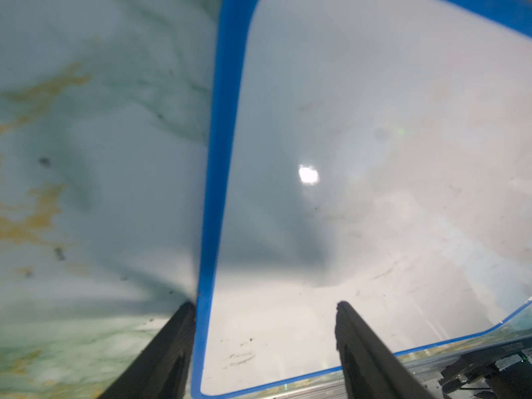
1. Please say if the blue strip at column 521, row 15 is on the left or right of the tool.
right
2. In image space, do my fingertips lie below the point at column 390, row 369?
no
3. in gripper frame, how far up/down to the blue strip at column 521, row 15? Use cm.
up: 9.9 cm
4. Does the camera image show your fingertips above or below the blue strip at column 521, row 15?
below
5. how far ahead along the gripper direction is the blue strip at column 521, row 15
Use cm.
0.8 cm
